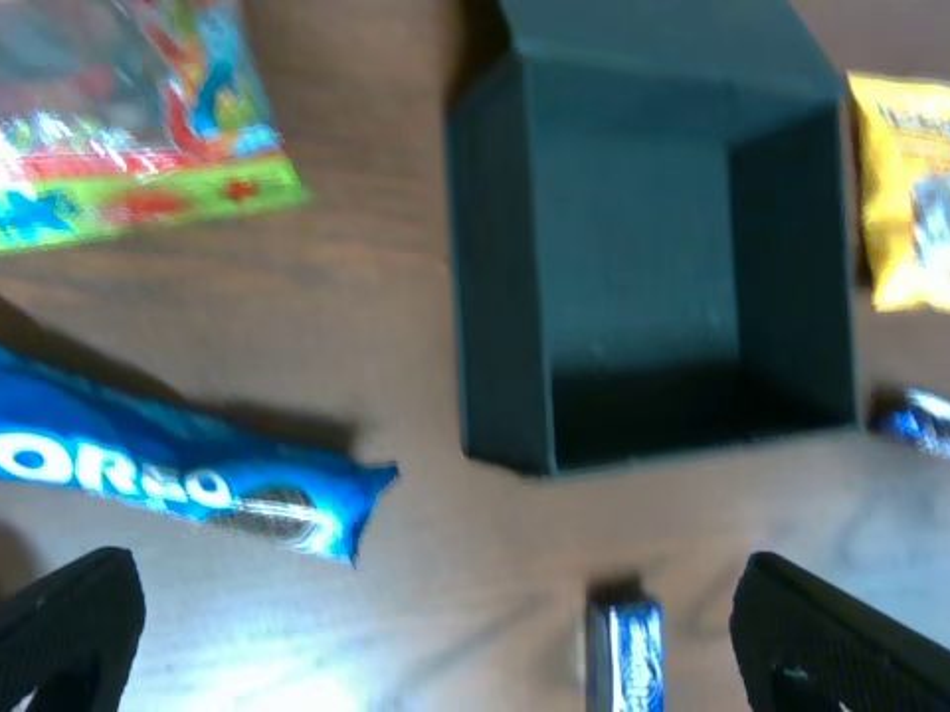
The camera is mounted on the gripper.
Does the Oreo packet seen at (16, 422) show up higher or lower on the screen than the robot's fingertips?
Higher
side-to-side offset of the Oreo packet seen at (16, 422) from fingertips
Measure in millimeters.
Left: 148 millimeters
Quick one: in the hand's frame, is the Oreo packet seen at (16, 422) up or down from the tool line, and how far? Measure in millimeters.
Down: 49 millimeters
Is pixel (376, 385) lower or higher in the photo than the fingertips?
Higher
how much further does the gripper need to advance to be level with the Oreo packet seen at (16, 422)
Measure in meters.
0.123 meters
